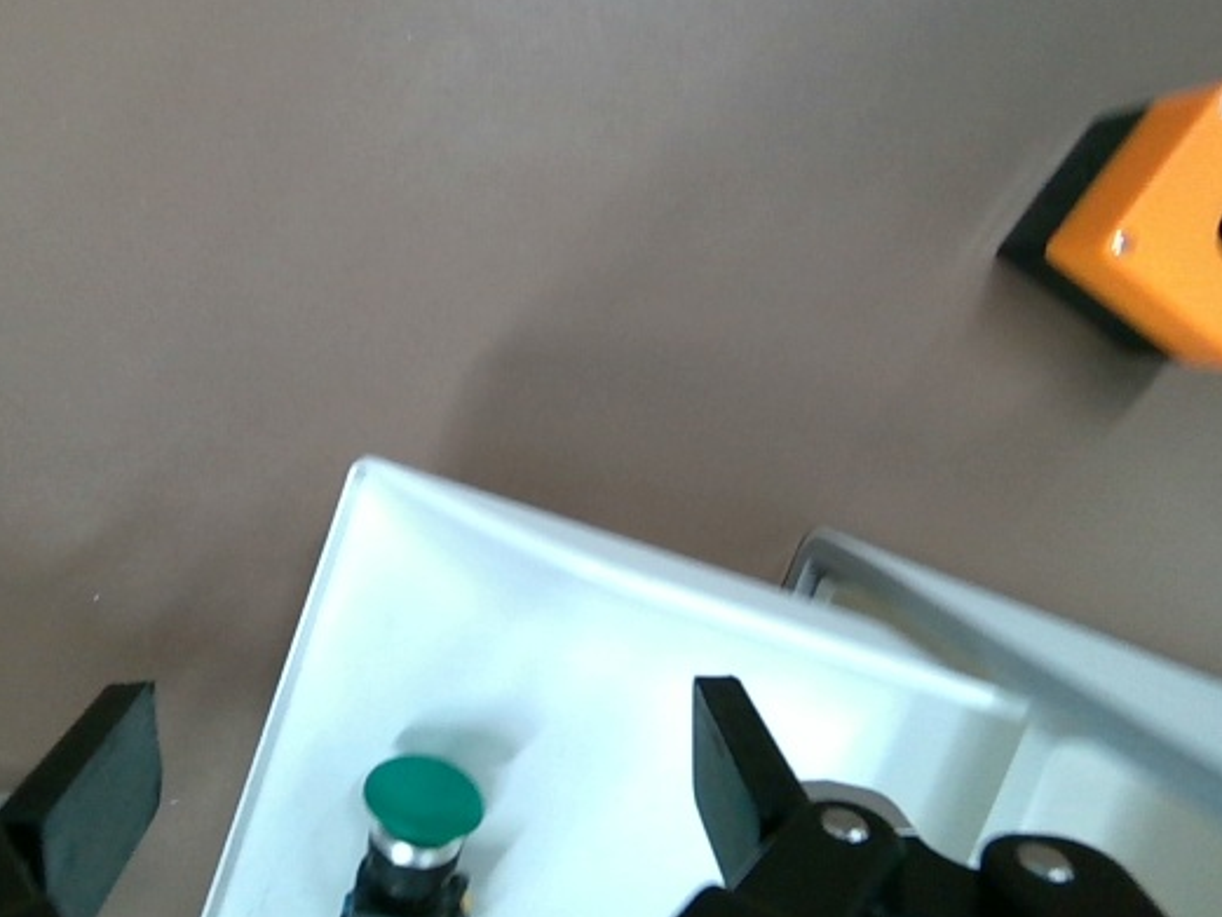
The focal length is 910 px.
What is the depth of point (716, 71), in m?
0.37
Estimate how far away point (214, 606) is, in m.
0.38
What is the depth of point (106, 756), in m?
0.13
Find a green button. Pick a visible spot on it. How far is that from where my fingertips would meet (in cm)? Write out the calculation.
Where the fingertips would meet: pixel (424, 695), depth ≈ 16.4 cm
Green button: pixel (423, 800), depth ≈ 28.4 cm
Ahead = object depth − fingertip depth = 28.4 − 16.4 = 12.0 cm
Right of the fingertips ≈ -0.8 cm
Down from the fingertips ≈ 7.8 cm
Total distance = √(ahead² + right² + down²) = √(12.0² + (-0.8)² + 7.8²) = 14.3 cm
